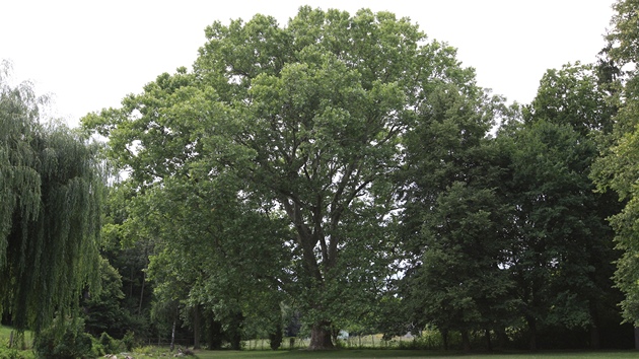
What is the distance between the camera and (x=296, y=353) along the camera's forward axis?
32.9 metres

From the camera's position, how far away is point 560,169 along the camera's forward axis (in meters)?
28.1

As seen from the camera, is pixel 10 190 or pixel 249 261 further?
pixel 249 261

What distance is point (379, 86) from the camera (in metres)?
26.0

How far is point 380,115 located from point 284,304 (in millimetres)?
11737

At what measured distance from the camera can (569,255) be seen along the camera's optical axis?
27.8 m

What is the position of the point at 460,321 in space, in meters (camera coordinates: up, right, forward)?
(-6.63, 6.58, 25.55)

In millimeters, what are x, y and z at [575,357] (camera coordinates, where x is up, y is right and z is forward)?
(-7292, 10491, 22500)

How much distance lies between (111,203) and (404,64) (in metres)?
16.6

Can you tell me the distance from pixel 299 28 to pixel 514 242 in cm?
1567

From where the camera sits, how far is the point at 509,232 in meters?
28.8

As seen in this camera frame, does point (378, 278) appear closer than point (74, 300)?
No

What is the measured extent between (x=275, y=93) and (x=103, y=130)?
11358mm

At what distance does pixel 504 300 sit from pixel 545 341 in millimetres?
9348

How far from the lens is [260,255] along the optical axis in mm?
26906

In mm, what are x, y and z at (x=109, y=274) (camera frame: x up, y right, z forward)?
(-8498, -18859, 49219)

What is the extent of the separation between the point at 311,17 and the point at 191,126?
9.03 m

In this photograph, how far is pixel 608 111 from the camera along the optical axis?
32156mm

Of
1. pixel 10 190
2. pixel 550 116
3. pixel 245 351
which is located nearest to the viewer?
pixel 10 190

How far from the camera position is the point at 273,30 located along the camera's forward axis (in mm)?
28156

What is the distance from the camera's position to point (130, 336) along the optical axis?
32125 millimetres

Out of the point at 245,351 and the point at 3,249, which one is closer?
the point at 3,249

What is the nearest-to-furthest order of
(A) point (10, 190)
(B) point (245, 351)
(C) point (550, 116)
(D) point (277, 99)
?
(A) point (10, 190) → (D) point (277, 99) → (C) point (550, 116) → (B) point (245, 351)
